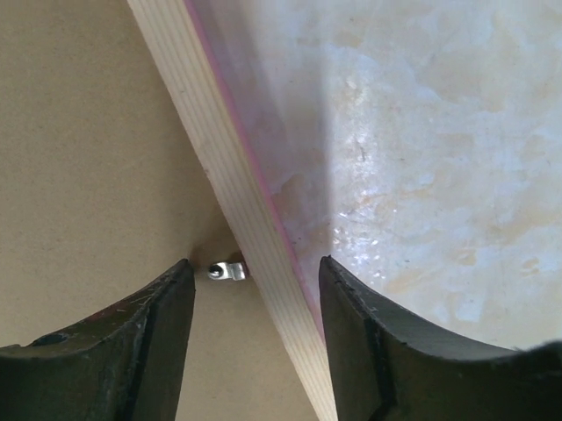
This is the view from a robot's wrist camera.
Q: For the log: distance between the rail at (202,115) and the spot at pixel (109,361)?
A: 9.3 cm
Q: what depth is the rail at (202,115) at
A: 13.5 cm
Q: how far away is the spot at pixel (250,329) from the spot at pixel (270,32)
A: 12.4 cm
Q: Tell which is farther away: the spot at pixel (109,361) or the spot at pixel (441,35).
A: the spot at pixel (441,35)
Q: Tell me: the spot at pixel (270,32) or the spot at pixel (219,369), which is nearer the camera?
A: the spot at pixel (270,32)
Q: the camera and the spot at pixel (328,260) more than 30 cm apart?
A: no
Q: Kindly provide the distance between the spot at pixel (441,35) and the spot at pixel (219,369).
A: 16.8 cm
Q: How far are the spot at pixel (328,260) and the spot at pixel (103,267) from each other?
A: 9.5 cm
